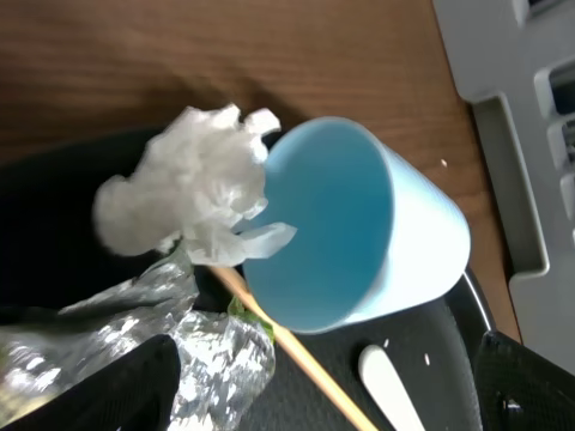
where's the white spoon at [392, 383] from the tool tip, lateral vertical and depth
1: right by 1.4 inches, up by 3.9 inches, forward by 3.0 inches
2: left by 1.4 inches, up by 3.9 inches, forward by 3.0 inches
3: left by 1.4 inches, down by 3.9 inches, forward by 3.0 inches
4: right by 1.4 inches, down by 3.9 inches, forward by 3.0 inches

4

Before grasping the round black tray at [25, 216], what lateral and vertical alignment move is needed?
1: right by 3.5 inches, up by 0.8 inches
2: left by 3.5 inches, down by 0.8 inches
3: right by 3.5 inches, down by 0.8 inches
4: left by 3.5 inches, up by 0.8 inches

4

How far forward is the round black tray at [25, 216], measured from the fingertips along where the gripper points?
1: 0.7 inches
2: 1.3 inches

2

